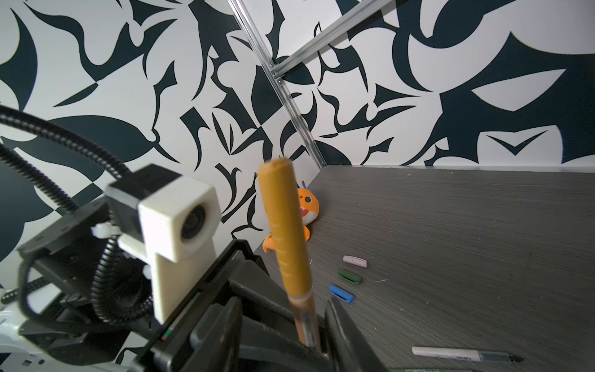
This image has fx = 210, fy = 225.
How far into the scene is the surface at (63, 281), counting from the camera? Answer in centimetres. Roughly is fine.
14
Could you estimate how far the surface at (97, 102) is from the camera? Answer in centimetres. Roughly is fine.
54
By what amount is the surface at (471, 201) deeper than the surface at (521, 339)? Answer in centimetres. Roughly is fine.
17
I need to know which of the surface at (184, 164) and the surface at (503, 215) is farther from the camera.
surface at (184, 164)
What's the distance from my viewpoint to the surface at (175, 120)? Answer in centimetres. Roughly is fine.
64
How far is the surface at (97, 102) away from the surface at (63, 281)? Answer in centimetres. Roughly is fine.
57
